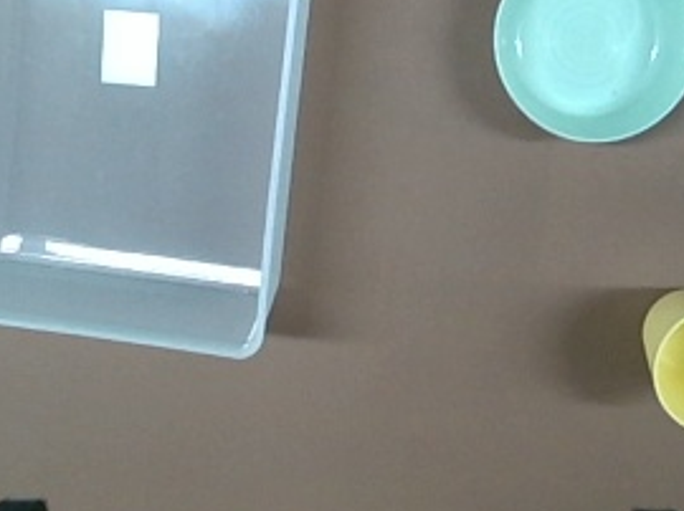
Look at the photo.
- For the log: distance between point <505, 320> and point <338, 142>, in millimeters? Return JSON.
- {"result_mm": 157}
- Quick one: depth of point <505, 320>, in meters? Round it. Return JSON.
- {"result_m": 0.63}
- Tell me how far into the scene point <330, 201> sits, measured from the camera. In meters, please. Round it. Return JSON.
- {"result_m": 0.63}
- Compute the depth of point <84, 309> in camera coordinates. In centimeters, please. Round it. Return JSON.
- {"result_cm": 59}
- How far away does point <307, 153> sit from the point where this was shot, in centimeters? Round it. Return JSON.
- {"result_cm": 63}
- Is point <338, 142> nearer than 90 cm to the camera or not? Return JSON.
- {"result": true}
